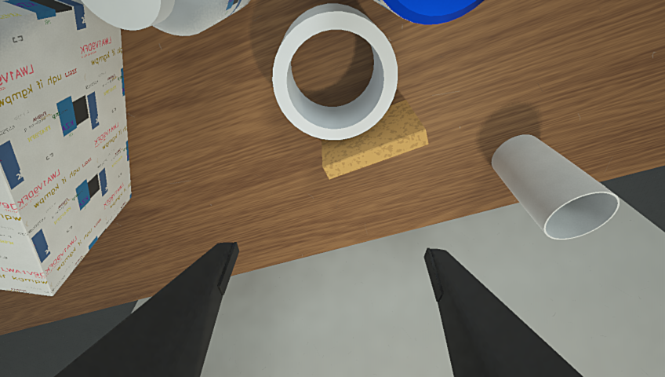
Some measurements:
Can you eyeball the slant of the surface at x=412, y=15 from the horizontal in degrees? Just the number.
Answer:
44
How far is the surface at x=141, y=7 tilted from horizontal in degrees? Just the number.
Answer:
0
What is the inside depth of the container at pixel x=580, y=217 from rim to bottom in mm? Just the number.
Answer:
98
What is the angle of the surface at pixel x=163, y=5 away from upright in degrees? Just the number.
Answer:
1
